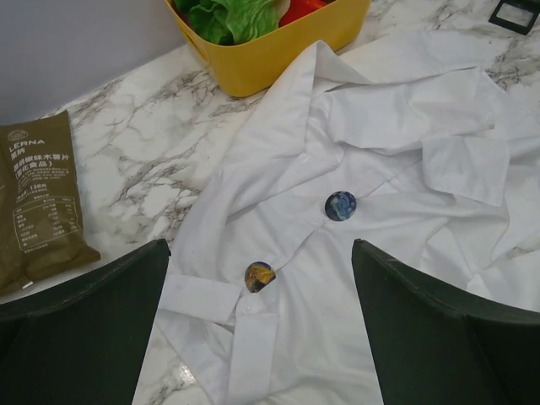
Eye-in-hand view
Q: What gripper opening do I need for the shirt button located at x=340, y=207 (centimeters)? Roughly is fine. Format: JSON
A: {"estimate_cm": 4}
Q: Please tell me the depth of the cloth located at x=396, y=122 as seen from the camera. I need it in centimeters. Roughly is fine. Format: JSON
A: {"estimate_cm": 50}
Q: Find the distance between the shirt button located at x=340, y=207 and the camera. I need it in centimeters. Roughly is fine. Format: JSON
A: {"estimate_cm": 44}
